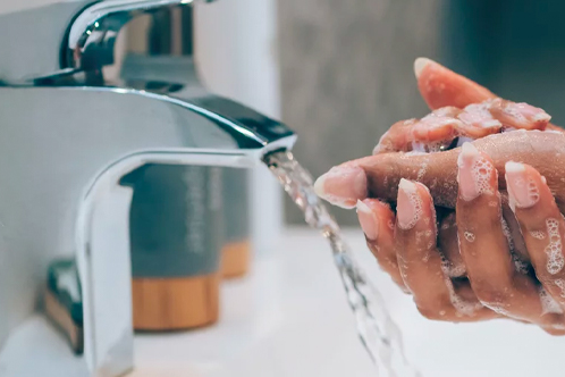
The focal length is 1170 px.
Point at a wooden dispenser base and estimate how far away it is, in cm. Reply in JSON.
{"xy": [176, 302], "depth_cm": 75.6}
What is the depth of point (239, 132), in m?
0.507
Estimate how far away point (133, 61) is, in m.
0.747
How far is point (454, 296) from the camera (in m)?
0.637
